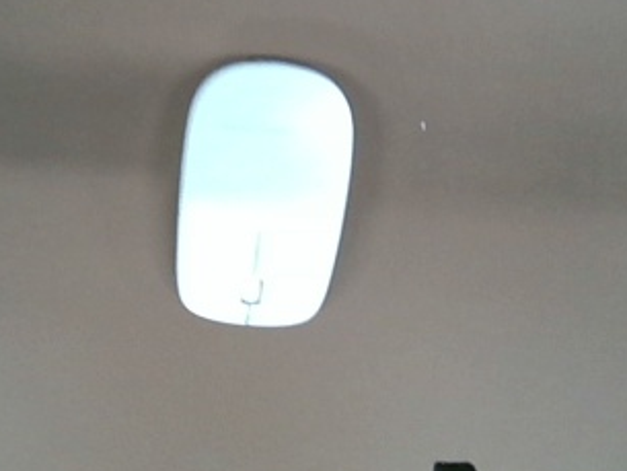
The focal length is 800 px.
- For this image, determine the depth of the mouse at x=268, y=196.
- 11.0 inches
- Width across the mouse at x=268, y=196, please.
- 2.3 inches
